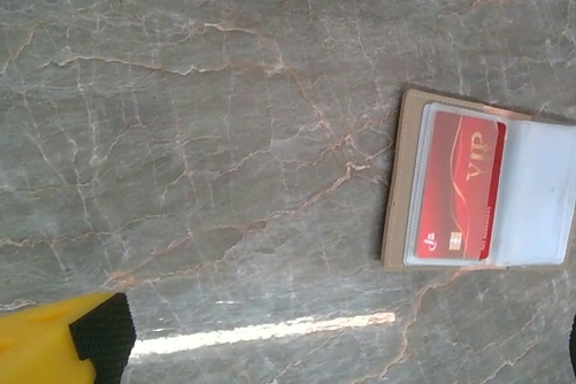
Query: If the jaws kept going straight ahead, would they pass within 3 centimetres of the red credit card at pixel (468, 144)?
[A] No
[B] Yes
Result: [A]
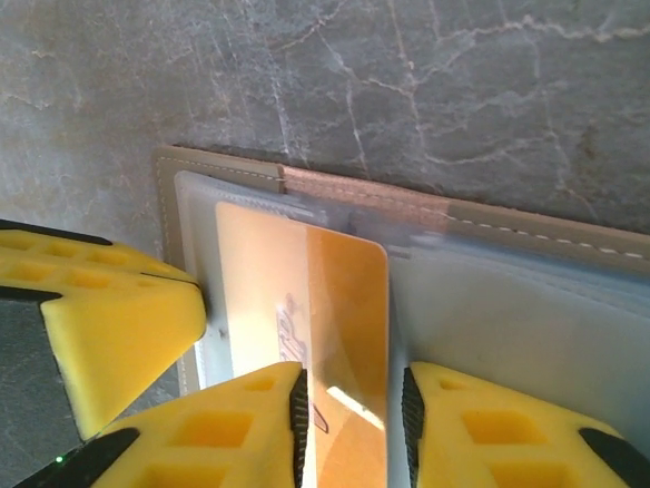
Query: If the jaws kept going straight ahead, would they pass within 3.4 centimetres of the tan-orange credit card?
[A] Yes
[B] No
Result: [A]
